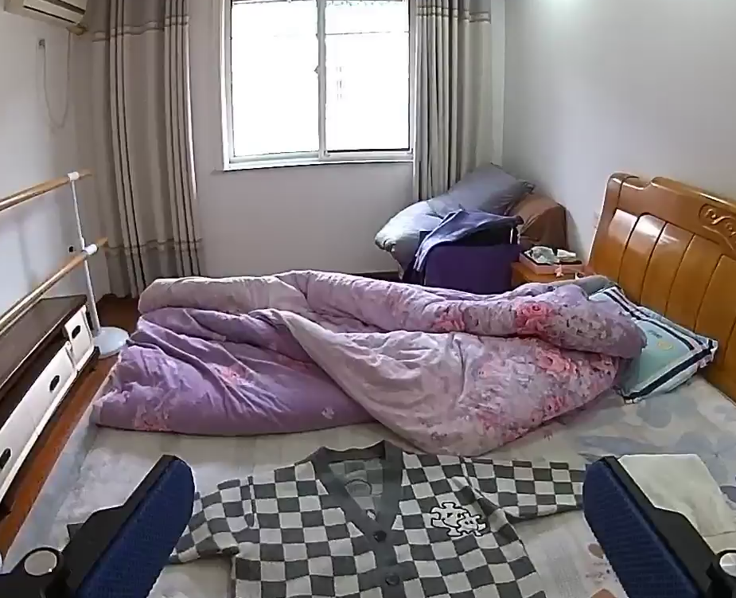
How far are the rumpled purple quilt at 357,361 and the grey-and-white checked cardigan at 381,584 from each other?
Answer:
approx. 0.63 meters
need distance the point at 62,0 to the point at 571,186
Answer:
approx. 3.32 meters
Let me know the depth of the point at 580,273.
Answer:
approx. 2.30 meters
